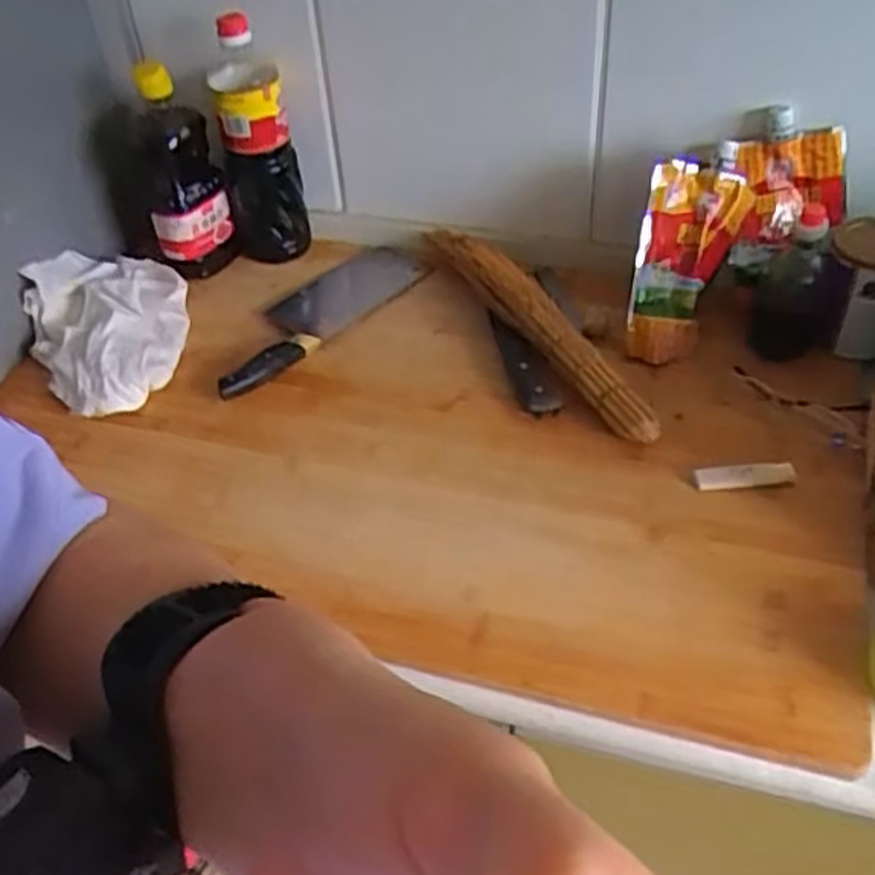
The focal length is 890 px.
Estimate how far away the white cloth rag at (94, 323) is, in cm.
92.5
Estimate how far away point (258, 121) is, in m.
0.983
